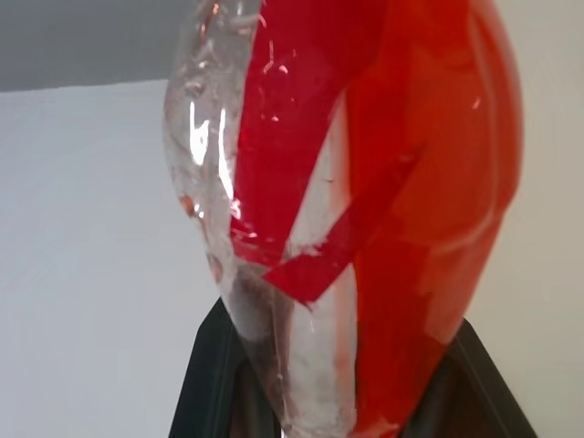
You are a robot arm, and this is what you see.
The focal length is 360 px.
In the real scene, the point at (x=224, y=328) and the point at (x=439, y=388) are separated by four centimetres, point to point.
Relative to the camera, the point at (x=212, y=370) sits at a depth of six centimetres.
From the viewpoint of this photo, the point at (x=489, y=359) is seven centimetres away.
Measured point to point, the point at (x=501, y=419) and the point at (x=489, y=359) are one centimetre apart.
